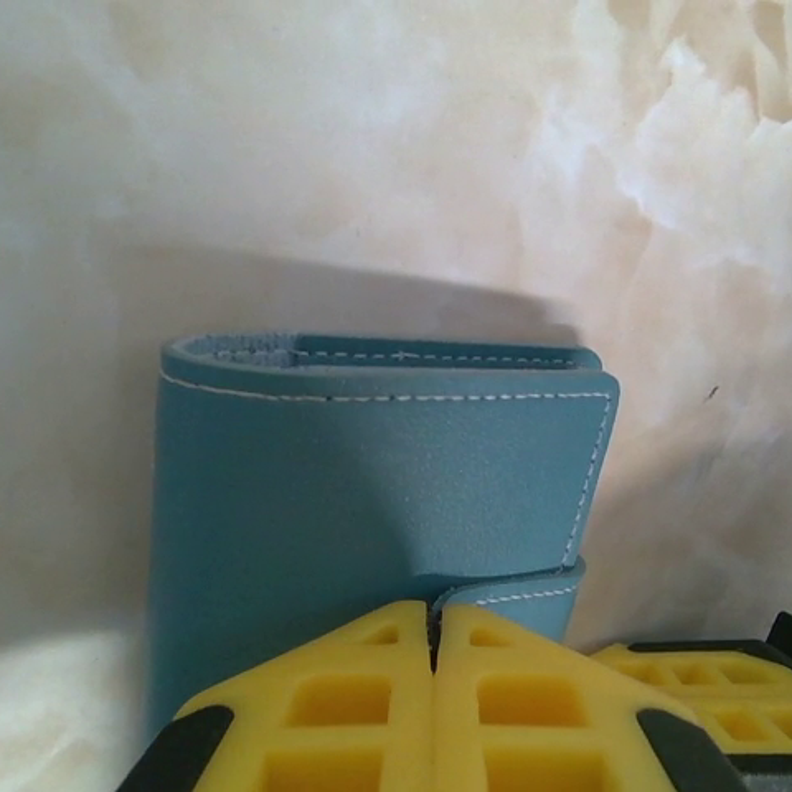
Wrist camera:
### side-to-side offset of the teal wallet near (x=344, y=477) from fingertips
Left by 0.5 in.

